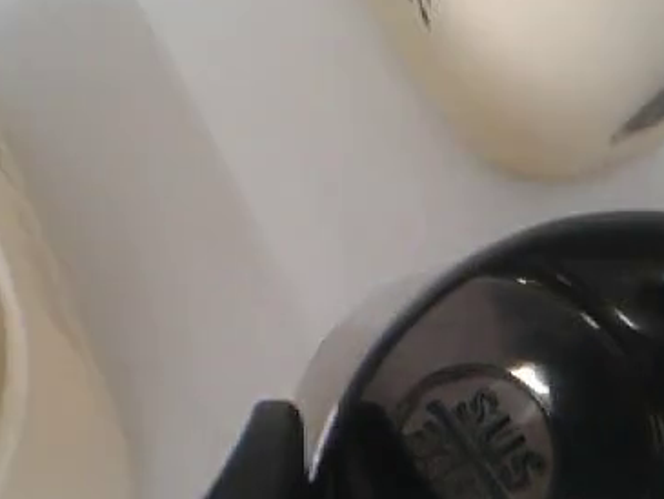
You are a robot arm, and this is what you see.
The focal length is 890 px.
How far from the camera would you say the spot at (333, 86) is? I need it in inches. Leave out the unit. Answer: 15.3
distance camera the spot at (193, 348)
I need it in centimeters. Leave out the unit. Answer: 34.6
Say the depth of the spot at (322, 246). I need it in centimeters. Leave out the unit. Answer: 36.0
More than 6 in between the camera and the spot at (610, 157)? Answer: yep
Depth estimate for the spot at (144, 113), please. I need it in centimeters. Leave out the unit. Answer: 38.7
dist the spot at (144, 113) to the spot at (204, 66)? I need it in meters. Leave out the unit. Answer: 0.034
